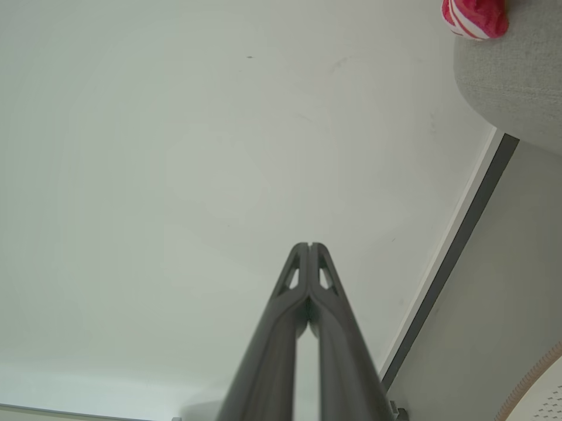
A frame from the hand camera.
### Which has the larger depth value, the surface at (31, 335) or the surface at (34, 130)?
the surface at (31, 335)

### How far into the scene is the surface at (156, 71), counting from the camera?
56.6cm

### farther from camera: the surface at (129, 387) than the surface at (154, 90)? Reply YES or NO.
YES

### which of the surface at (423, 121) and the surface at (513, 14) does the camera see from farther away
the surface at (423, 121)

